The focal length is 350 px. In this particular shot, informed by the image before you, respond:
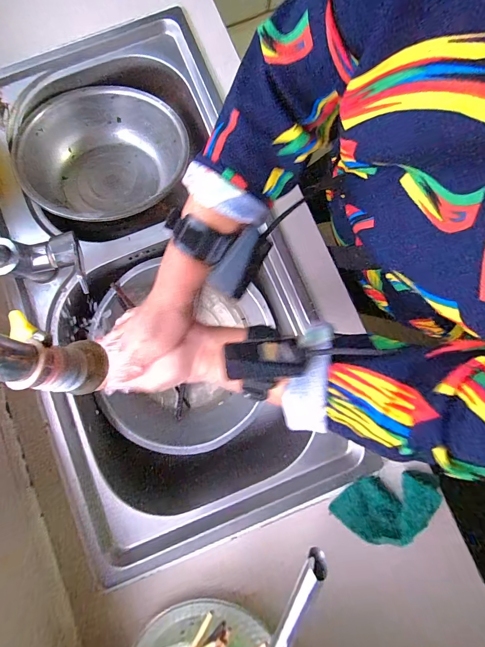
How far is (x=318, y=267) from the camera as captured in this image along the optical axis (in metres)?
0.528

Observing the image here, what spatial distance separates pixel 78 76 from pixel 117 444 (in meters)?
0.600

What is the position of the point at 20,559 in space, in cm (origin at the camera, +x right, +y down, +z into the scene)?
(-27.9, 28.0, 46.9)

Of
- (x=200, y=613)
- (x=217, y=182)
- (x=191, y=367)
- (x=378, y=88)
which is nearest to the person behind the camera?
(x=378, y=88)

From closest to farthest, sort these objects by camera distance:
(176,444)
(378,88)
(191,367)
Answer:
1. (378,88)
2. (191,367)
3. (176,444)

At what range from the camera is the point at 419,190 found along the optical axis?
0.851 ft

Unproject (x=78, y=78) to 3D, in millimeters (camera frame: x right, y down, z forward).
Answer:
(-269, -404, 467)

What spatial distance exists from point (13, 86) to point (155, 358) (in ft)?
1.589

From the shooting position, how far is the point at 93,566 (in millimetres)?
518

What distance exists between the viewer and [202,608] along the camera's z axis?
52.4 cm

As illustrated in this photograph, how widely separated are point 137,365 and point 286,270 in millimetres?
269

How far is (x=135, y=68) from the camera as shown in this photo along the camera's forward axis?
49.1 centimetres

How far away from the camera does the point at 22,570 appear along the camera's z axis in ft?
1.537

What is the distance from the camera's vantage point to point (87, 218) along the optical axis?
0.439 metres

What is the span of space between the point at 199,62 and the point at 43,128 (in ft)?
0.968

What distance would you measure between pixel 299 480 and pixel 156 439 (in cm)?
22.2

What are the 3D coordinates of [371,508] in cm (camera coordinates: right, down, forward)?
(15.4, 21.8, 53.1)

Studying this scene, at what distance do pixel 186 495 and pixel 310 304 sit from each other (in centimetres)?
32.6

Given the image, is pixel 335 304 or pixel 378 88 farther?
pixel 335 304

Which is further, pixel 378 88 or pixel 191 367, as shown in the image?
pixel 191 367

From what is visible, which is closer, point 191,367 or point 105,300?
point 191,367

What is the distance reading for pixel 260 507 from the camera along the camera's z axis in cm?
53.7

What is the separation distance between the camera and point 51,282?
475mm
